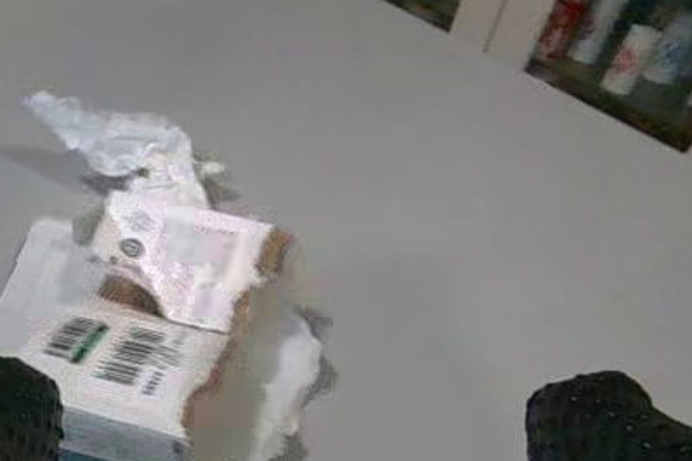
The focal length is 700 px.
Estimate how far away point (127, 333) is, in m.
0.22
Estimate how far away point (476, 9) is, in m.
0.99
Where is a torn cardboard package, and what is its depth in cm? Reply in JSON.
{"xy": [155, 305], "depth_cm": 25.0}
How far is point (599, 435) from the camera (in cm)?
8.4
